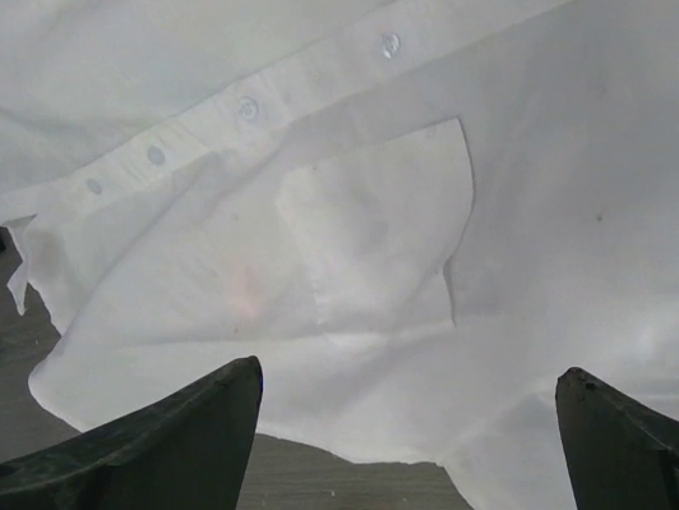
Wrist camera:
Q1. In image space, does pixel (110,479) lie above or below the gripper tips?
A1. below

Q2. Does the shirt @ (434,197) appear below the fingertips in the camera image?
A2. no

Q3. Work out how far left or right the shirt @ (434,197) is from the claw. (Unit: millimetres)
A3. 12 mm to the right

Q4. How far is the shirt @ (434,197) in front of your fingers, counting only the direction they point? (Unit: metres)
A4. approximately 0.140 m

